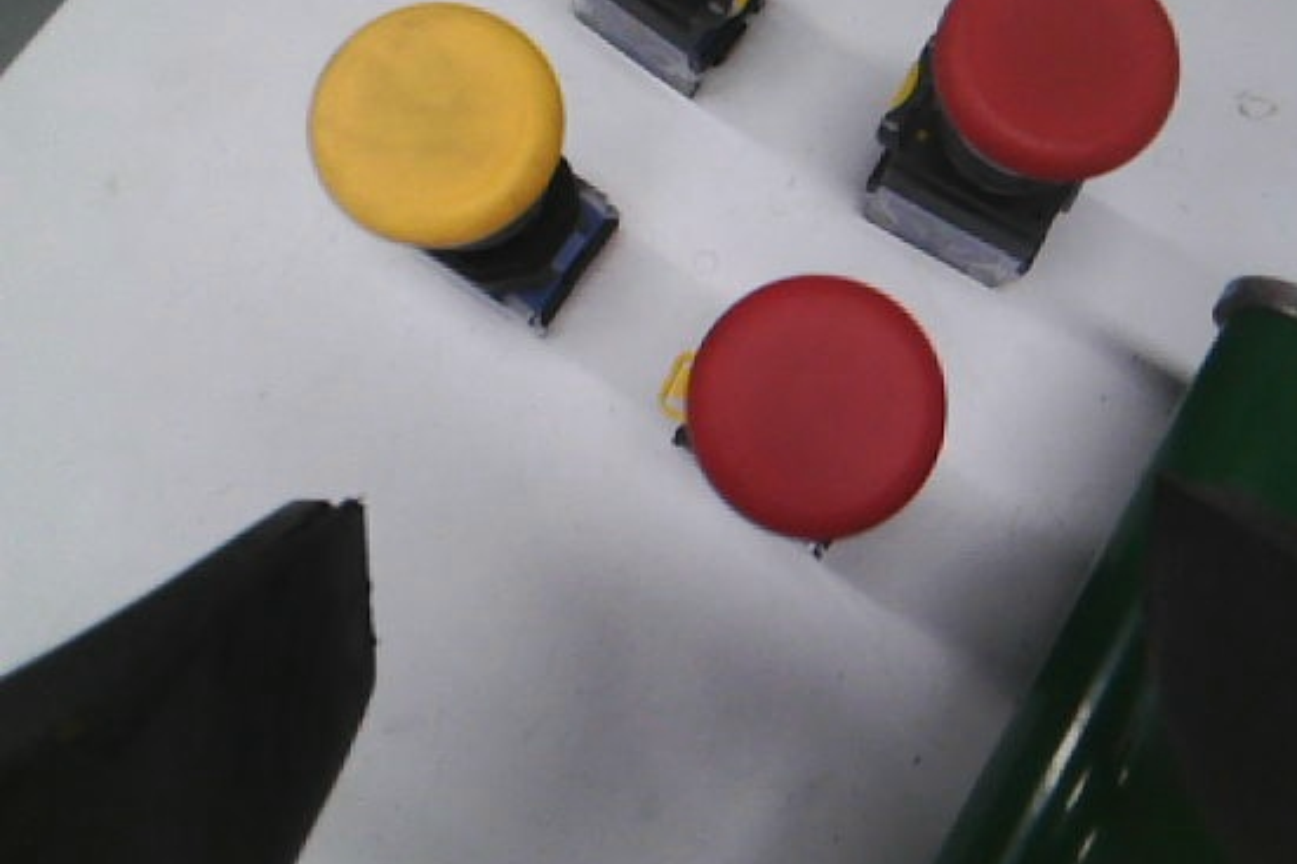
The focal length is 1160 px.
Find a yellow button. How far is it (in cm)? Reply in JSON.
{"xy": [436, 118], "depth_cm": 17.5}
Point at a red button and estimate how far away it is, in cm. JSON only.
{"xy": [817, 391], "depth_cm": 16.9}
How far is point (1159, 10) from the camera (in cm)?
18.4
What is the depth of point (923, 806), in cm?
22.9
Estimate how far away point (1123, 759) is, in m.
0.164
